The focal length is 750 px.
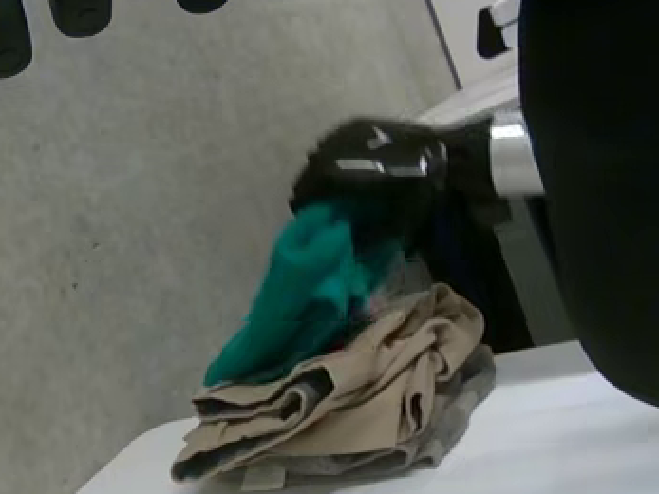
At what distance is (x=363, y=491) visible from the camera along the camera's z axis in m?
0.580

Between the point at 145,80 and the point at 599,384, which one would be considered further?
the point at 145,80

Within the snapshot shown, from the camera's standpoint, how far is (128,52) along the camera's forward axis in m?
1.137

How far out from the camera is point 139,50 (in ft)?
3.819

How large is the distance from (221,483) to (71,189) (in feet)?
1.516

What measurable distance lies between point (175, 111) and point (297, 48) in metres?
0.552

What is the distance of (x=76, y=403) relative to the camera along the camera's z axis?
85.7cm

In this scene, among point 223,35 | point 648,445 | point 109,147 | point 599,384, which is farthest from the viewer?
point 223,35

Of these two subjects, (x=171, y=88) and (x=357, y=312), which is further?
(x=171, y=88)

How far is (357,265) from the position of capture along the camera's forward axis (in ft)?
1.989

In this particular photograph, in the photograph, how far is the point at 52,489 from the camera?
31.05 inches

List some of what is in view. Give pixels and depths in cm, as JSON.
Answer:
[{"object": "towel", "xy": [299, 299], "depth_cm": 58.8}]

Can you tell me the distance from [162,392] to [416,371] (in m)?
0.509

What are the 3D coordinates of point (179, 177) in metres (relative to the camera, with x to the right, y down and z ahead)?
(-0.237, -0.109, 1.164)

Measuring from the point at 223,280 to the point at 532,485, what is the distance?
75.7cm

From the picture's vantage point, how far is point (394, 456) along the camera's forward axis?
23.45 inches

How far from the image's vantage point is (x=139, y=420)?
3.085 ft

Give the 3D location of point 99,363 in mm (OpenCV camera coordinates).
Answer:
(-289, 147, 906)
